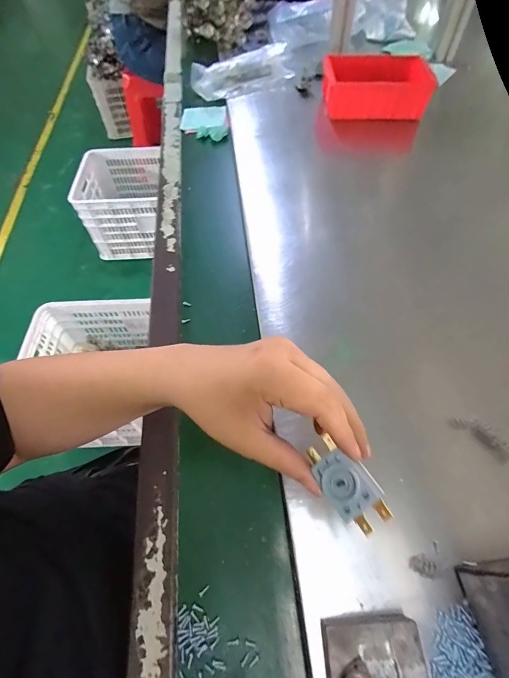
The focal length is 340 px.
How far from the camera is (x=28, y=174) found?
208.8cm

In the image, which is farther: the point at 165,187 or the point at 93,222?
the point at 93,222

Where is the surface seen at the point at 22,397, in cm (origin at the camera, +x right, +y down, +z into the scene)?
(-21.2, 5.4, 30.9)

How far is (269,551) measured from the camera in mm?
302

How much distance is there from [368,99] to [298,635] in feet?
2.661

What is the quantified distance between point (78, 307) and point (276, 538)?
3.212 feet

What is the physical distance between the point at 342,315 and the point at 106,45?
1990 mm

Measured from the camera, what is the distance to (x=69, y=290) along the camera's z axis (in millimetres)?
1669

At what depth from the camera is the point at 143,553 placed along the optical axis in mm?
300

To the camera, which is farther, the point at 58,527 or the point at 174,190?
the point at 174,190

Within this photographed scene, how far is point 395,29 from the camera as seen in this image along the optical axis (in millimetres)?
888

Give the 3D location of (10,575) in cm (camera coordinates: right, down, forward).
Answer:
(-17.4, 16.9, 24.1)

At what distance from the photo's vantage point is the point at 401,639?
0.232m

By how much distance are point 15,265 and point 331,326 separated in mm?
1508

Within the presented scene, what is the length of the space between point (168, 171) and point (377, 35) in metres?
0.752

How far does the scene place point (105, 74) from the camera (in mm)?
1951

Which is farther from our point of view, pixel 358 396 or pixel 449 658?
pixel 358 396

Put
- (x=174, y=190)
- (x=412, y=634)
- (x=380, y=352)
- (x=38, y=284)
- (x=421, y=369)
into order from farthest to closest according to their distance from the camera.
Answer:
(x=38, y=284) > (x=380, y=352) > (x=421, y=369) > (x=174, y=190) > (x=412, y=634)

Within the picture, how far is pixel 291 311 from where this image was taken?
128.2 cm

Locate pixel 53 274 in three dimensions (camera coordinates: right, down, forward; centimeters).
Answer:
(-98.1, -31.7, 164.8)

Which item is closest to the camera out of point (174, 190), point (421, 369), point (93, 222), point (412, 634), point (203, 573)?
point (412, 634)

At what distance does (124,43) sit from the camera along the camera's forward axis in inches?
56.44

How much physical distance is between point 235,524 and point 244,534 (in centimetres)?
1.2
